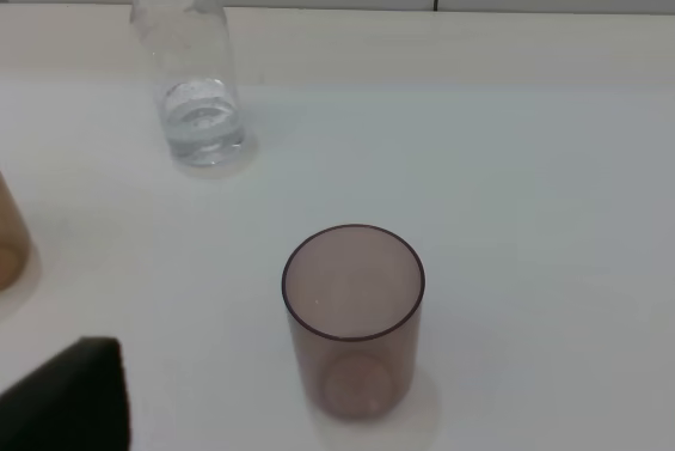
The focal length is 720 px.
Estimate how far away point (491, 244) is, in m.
0.472
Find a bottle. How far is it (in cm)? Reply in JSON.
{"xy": [179, 23], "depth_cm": 42.6}
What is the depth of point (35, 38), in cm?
63.7
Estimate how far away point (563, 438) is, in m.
0.382
